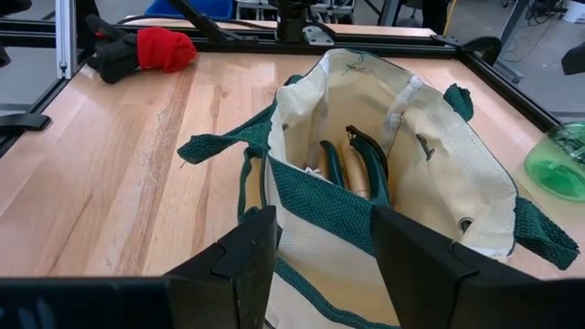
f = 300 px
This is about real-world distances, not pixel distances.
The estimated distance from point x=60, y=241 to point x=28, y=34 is 0.47 meters.
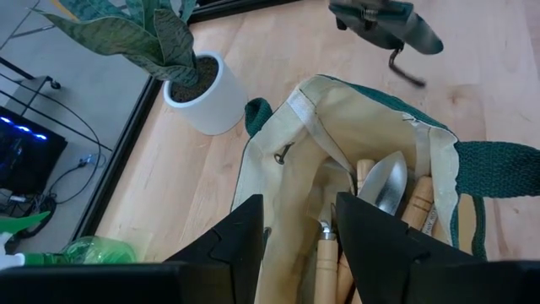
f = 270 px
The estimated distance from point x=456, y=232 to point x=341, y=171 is 0.14 meters.
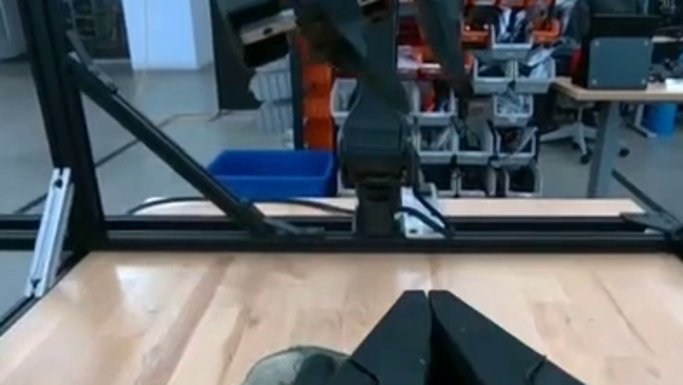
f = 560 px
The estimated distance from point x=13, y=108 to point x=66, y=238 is 4.68 meters.
